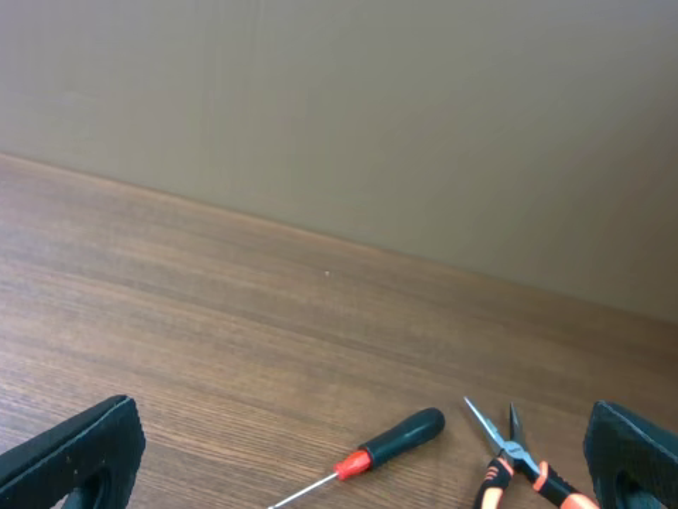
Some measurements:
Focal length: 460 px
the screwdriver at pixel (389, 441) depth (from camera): 31 cm
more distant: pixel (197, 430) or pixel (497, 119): pixel (497, 119)
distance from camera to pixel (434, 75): 54 cm
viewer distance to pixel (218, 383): 35 cm
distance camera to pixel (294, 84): 57 cm
